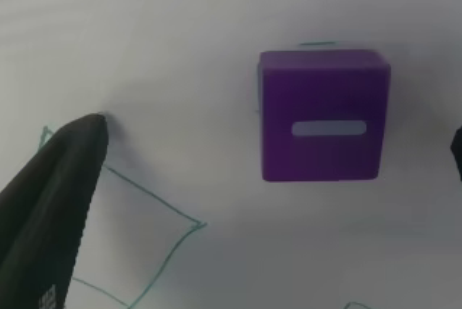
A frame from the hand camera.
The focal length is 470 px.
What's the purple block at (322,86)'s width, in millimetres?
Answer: approx. 29 mm
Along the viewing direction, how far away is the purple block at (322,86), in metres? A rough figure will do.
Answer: approx. 0.11 m
